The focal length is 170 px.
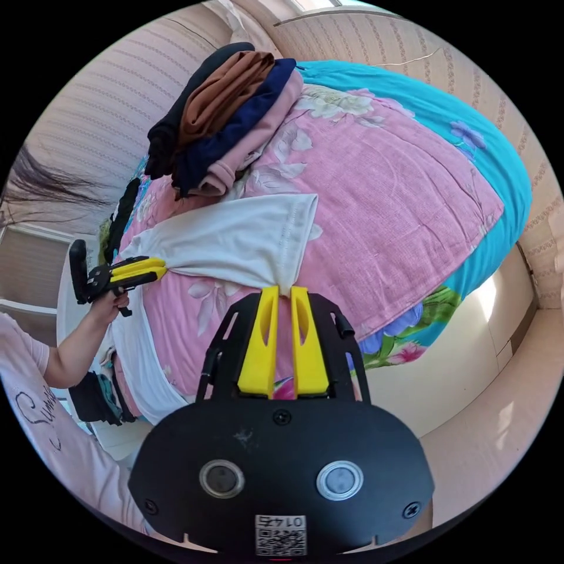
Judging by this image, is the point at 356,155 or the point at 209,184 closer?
the point at 356,155

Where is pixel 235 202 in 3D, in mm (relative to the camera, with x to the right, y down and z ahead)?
(-79, -144, 249)

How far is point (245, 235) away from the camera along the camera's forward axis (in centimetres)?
23.4

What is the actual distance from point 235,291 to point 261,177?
0.632 feet

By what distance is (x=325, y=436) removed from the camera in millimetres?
38

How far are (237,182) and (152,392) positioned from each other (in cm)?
59.8

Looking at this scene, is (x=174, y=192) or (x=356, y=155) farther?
(x=174, y=192)

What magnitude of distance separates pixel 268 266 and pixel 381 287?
0.452 ft

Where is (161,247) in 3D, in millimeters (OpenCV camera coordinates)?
(-313, -108, 353)

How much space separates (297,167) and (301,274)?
6.80 inches

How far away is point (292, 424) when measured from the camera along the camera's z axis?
0.04 metres

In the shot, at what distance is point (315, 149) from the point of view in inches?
8.07

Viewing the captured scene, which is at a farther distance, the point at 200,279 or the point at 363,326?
the point at 200,279

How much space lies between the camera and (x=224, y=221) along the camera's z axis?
254 millimetres

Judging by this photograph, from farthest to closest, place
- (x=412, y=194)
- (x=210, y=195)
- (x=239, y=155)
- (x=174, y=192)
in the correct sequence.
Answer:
(x=174, y=192), (x=210, y=195), (x=239, y=155), (x=412, y=194)

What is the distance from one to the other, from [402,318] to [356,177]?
7.21 inches

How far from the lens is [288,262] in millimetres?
200

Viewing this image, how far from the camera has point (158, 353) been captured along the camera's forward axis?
0.33m

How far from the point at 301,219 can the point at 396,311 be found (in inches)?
6.08

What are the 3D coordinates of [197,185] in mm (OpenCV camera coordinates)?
(-144, -174, 226)

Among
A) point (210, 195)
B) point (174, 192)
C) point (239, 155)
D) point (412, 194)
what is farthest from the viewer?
point (174, 192)

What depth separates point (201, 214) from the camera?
0.951ft

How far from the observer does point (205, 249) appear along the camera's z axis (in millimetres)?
270
